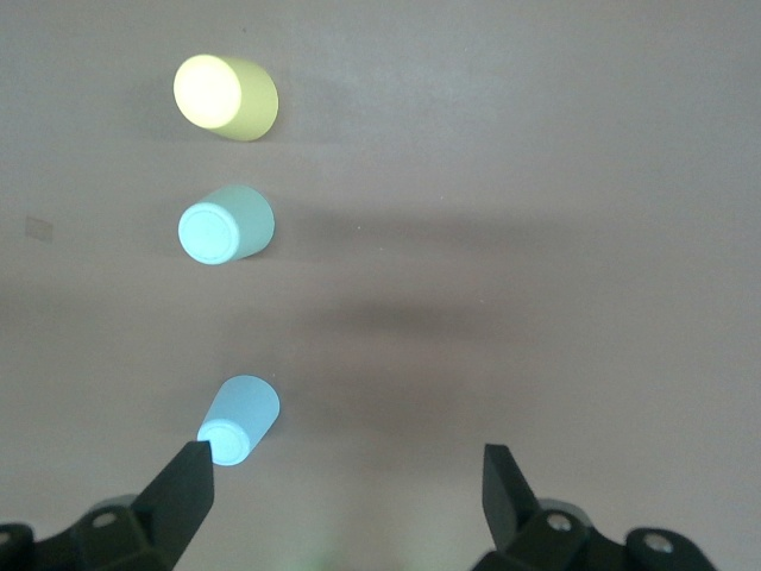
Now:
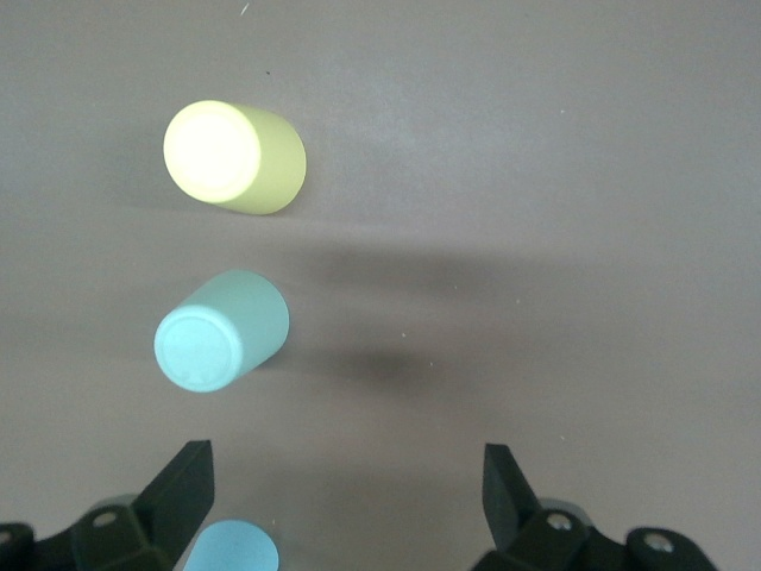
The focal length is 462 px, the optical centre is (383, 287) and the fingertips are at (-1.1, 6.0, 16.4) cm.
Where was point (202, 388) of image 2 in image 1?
[213, 261]
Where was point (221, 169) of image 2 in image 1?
[215, 104]
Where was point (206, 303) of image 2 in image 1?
[212, 202]
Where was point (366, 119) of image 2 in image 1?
[320, 63]
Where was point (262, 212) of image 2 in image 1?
[247, 138]
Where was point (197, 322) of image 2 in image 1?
[208, 214]
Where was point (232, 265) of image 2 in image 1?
[229, 181]
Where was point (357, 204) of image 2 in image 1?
[319, 129]
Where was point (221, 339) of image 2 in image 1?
[224, 225]
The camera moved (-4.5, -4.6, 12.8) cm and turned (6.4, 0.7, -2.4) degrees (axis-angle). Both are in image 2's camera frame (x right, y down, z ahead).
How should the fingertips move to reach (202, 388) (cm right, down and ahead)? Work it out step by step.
In image 1: (213, 261)
Lens distortion: small
Corrected for the turn = (213, 261) rotated by (-6.4, -0.7, 2.4) degrees = (207, 305)
Shift in y = 305 − 388 = -83 px
Pixels from centre = 305 − 287 = 18 px
Depth = (focal length × move down − pixels from centre × move ahead) / shift = (462 × (-4.6) − 18 × 12.8) / (-83) = (-2125.2 − 230.4) / (-83) = -2355.6 / (-83) = 28.4 cm
Right of the camera = (x − centre x) × depth / focal length = (202 − 383) × 28.4 / 462 = -11.1 cm
Down from the camera = (y − centre y) × depth / focal length = (388 − 287) × 28.4 / 462 = 6.2 cm
From the fingertips = (right, down, depth) − fingertips = (-11.1, 6.2, 28.4) − (-1.1, 6.0, 16.4) = (-10.0, 0.2, 12.0) cm
Is that point where the fingertips would close? no
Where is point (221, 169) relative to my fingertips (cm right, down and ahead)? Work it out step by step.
In image 1: (215, 104)
Lens distortion: small, but the point shifts too little to triangulate reliably
Depth ≈ 25.9 cm
Right of the camera = (x − centre x) × depth / focal length = (221 − 383) × 25.9 / 462 = -9.1 cm
Down from the camera = (y − centre y) × depth / focal length = (169 − 287) × 25.9 / 462 = -6.6 cm
From the fingertips = (right, down, depth) − fingertips = (-9.1, -6.6, 25.9) − (-1.1, 6.0, 16.4) = (-8.0, -12.6, 9.5) cm
Is that point where the fingertips would close? no
